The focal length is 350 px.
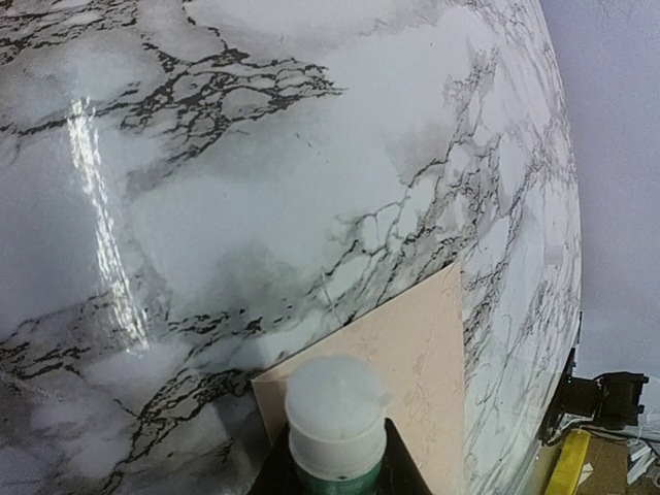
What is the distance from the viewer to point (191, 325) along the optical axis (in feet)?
0.248

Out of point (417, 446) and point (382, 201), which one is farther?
point (417, 446)

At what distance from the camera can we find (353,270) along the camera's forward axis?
112 mm

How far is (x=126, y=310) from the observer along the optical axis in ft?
0.213

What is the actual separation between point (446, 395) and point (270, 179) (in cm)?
13.7

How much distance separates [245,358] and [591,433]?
0.564m

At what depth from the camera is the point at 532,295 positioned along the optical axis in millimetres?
267

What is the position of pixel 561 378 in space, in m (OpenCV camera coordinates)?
(0.350, 0.194, 0.442)

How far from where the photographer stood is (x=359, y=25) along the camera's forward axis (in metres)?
0.111

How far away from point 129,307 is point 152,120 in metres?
0.042

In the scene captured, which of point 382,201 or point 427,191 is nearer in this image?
point 382,201

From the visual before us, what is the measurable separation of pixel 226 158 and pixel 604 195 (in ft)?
2.216

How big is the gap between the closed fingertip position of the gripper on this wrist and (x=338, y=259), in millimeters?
54

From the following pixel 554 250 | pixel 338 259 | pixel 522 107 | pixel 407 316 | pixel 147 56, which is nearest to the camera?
pixel 147 56

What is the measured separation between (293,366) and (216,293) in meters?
0.033

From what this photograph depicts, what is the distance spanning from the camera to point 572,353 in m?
0.504

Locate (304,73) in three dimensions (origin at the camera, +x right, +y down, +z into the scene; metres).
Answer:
(-0.010, -0.055, 0.095)

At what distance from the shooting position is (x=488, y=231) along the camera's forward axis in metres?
0.189

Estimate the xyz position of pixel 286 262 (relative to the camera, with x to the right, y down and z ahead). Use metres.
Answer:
(-0.014, 0.002, 0.094)

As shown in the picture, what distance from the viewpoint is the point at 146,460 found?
0.215 ft

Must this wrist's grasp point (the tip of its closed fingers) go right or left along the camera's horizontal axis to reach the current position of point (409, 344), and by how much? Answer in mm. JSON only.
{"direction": "right", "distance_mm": 29}

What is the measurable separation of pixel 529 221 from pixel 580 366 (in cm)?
61.2

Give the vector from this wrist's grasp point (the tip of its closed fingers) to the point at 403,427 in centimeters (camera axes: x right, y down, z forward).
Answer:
(2.8, 2.1, 4.3)

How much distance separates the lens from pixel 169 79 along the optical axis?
0.224ft

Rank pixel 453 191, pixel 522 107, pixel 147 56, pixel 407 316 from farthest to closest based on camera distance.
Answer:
pixel 522 107, pixel 453 191, pixel 407 316, pixel 147 56

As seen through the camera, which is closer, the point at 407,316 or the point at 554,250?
the point at 407,316

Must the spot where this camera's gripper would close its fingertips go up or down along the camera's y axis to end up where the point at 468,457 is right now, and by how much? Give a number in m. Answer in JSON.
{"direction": "down", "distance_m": 0.083}
